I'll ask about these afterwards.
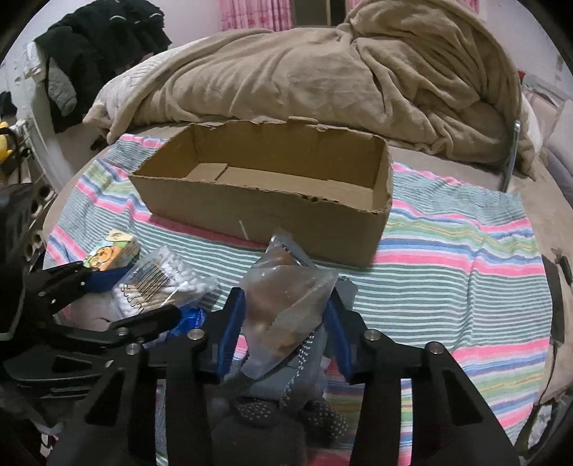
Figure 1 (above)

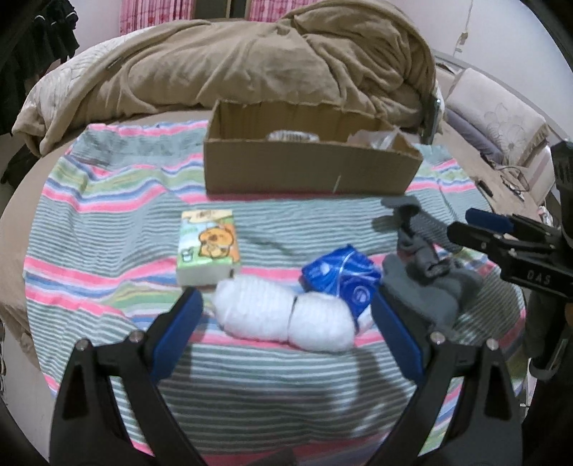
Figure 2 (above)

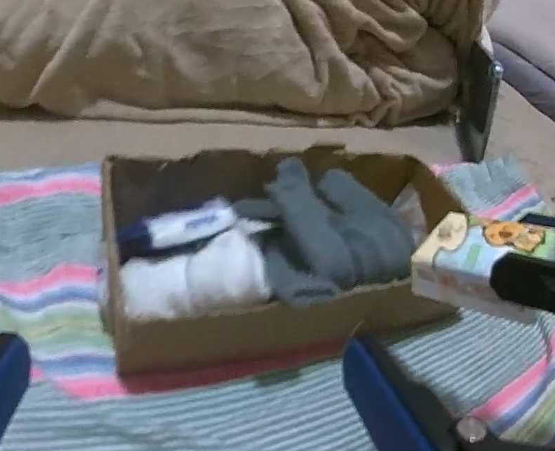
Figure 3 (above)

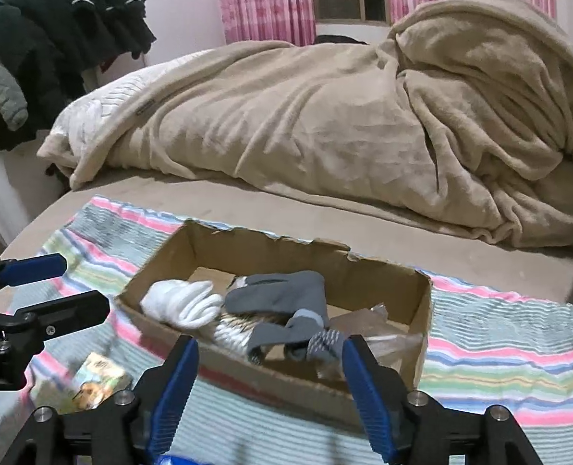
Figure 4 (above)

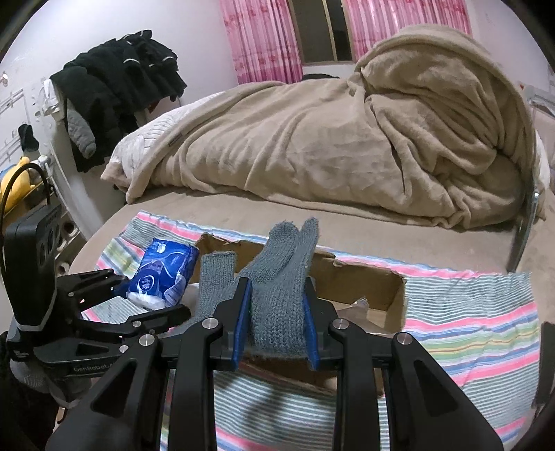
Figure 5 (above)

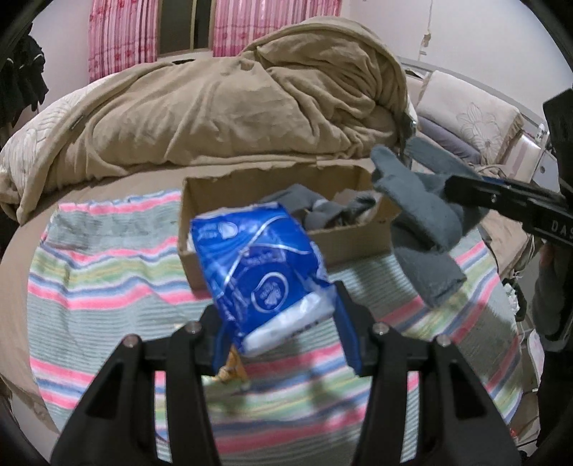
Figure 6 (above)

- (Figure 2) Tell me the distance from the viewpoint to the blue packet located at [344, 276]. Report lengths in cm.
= 17.5
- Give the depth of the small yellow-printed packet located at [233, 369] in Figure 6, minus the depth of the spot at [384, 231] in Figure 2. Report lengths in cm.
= -9.1
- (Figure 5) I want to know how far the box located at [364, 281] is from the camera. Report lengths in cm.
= 20.2
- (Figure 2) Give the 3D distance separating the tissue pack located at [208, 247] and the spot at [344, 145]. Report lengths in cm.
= 15.2
